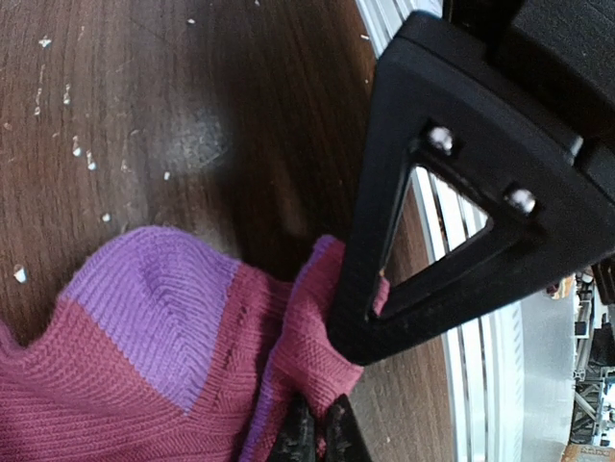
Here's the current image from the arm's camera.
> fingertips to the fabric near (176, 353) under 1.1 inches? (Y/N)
N
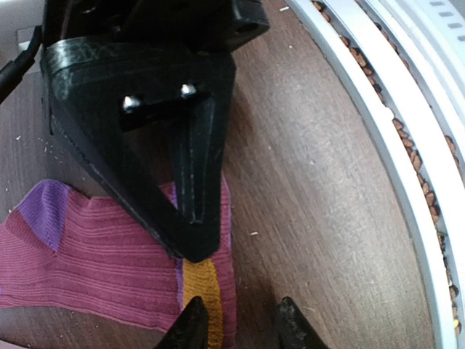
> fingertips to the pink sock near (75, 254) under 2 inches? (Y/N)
N
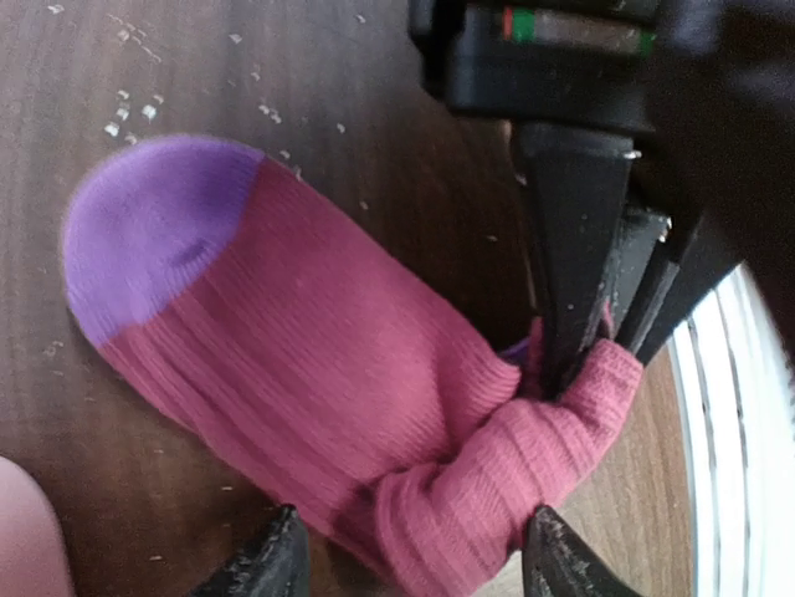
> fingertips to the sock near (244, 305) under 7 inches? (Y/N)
Y
